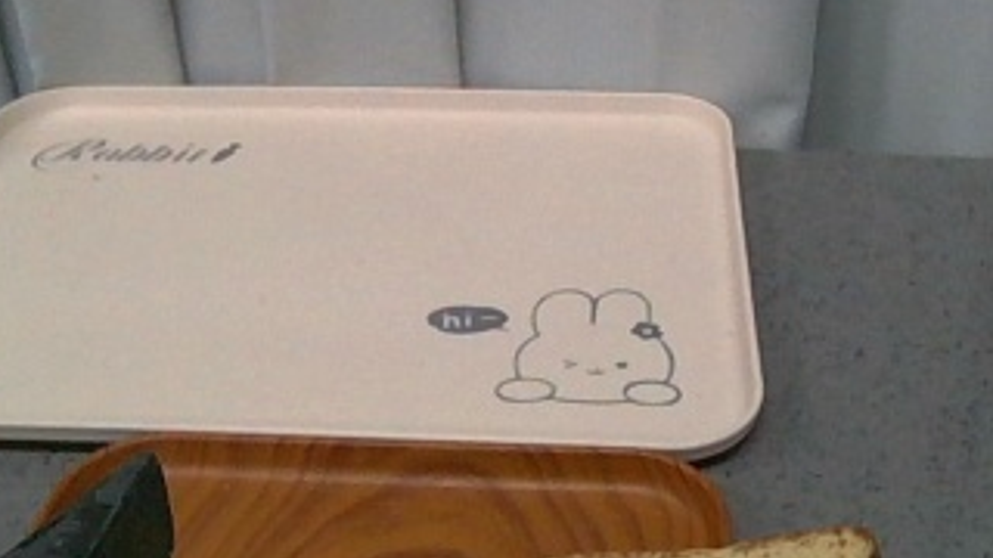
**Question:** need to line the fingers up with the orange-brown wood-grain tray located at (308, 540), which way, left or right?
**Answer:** Left

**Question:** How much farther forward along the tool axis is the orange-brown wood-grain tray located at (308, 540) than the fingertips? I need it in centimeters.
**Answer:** Around 21.4 centimeters

